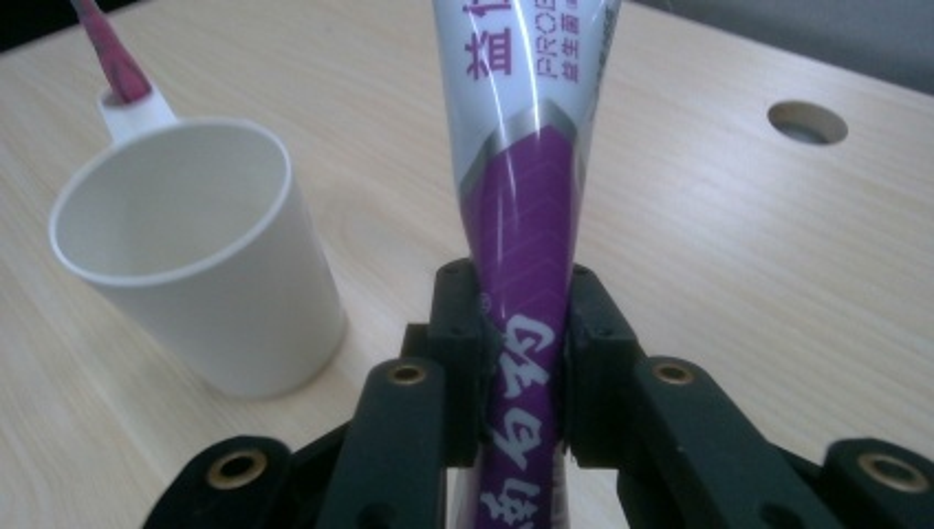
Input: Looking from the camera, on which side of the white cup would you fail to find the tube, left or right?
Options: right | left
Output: left
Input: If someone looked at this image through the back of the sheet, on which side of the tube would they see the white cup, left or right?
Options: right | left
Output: right
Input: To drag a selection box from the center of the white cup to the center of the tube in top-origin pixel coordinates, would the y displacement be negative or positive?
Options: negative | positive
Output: negative
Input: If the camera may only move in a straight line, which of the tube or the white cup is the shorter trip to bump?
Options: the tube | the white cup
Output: the tube
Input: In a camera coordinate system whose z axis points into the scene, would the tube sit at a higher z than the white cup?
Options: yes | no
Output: no
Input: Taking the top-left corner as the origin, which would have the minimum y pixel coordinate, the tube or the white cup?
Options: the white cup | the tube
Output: the tube
